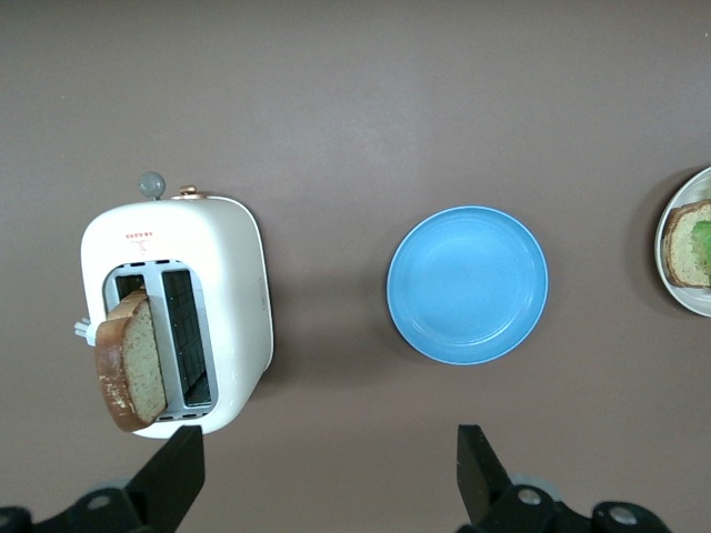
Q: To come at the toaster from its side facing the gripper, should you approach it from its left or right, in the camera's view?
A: right
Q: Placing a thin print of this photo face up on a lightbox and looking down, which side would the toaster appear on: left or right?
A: left
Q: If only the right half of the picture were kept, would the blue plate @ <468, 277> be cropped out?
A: no
